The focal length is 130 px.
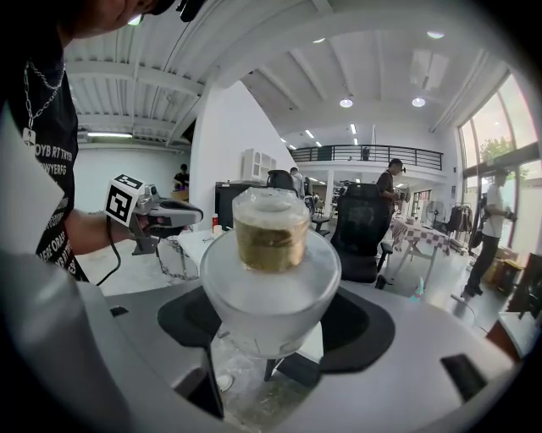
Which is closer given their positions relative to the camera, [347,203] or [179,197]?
[347,203]

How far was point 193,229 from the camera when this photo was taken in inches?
59.49

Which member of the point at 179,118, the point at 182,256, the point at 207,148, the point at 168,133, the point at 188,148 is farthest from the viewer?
the point at 188,148

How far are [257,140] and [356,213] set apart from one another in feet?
9.623

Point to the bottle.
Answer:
(271, 239)

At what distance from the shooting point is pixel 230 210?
57.35 inches

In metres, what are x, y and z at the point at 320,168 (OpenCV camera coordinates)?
(2.501, -2.408, 6.212)

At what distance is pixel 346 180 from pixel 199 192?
7.142 m

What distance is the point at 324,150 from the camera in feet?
20.128

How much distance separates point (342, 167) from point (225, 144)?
5.534m

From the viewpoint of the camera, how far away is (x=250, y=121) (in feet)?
8.875

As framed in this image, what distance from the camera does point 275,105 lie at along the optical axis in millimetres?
5459

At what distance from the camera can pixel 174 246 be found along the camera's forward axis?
1359 millimetres

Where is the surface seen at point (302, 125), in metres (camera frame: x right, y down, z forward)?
(1.691, -4.988, 6.188)

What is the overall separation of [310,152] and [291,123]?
6.720 feet

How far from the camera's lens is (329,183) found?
238.56 inches

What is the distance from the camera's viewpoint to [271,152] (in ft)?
11.592

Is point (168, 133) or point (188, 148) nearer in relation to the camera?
point (168, 133)
